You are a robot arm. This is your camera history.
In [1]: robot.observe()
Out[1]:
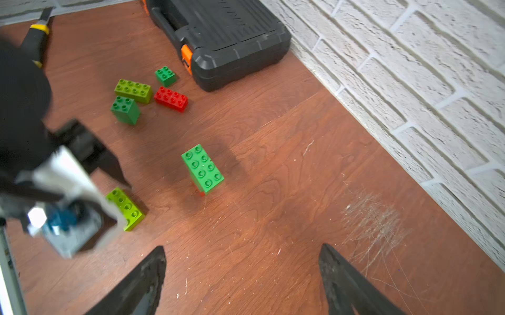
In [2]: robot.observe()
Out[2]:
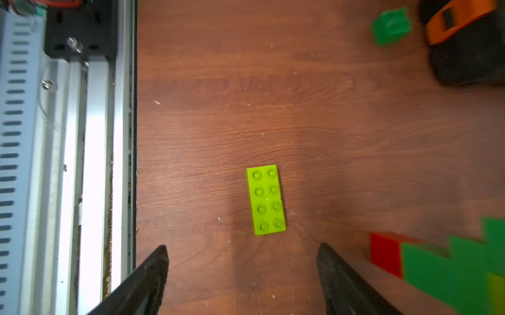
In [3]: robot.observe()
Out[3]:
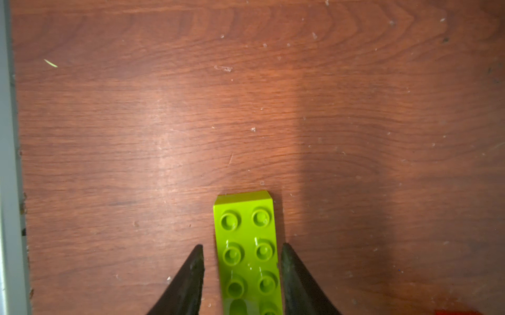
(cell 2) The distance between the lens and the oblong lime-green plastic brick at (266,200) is 19.4 centimetres.
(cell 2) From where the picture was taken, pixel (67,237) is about 17.5 centimetres away.
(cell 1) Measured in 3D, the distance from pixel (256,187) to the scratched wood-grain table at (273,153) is 8.4 centimetres.
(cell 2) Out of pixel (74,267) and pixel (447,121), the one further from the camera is pixel (447,121).
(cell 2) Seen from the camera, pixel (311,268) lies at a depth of 19.6 centimetres.
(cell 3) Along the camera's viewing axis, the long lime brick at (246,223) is 9.2 centimetres out.
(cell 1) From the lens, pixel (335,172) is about 40.7 centimetres away.
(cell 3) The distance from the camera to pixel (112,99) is 10.4 centimetres.
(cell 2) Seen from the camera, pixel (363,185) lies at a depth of 21.4 centimetres.
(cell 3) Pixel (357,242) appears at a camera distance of 11.2 centimetres.
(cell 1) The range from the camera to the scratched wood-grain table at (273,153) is 39.4 centimetres.
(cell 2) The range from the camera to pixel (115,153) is 19.0 centimetres.
